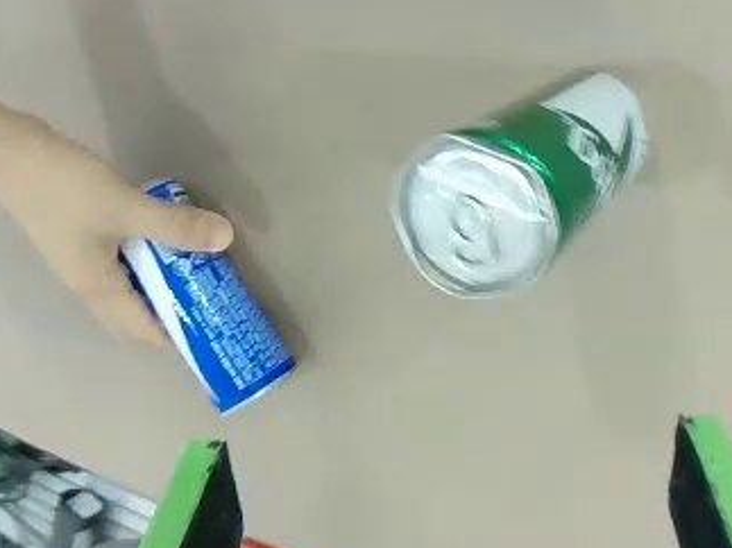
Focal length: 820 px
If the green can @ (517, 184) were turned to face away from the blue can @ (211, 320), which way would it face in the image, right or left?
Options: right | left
right
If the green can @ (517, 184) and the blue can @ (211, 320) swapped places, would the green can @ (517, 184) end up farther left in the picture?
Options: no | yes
yes
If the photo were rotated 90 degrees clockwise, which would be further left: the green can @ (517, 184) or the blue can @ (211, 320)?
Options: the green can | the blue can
the blue can
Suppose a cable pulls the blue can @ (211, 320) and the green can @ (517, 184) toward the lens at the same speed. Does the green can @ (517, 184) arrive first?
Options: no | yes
yes
